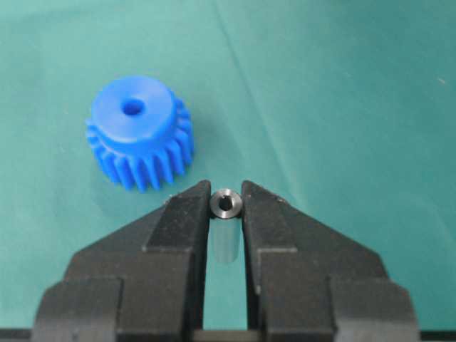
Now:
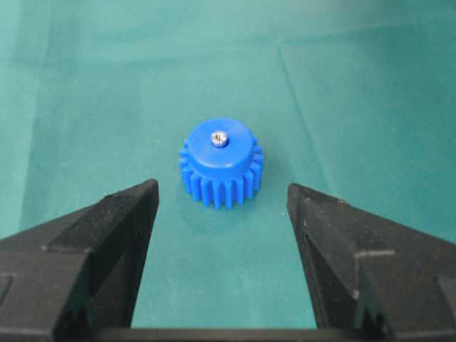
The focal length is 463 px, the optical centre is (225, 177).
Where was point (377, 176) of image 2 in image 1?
[333, 133]
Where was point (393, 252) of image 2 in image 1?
on the gripper
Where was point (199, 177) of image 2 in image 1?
[112, 155]
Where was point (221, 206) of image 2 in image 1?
[146, 187]
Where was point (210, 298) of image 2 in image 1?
hidden
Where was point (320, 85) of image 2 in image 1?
[260, 28]
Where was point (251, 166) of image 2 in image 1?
[177, 135]
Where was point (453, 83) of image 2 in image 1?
[415, 14]
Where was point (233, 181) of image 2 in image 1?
[154, 156]
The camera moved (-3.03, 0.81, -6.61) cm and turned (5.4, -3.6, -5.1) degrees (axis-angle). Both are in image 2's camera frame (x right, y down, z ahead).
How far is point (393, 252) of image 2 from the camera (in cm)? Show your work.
Match in image 1: it moves with the camera, so can't triangulate
Depth by eye ~ 9.3 cm
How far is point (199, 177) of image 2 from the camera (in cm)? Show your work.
Match in image 1: (112, 155)
Lens distortion: small
With the camera's turn undone = (112, 155) rotated by (-5.4, 3.6, 5.1) degrees = (143, 190)
Shift in x = 143 - 199 = -56 px
Pixels from centre = 143 - 225 = -82 px
Depth = (focal length * move right - pixels from centre * move ahead) / shift = (463 * (-3.03) - (-82) * (-6.61)) / (-56) = (-1402.89 - 542.02) / (-56) = -1944.91 / (-56) = 34.7 cm
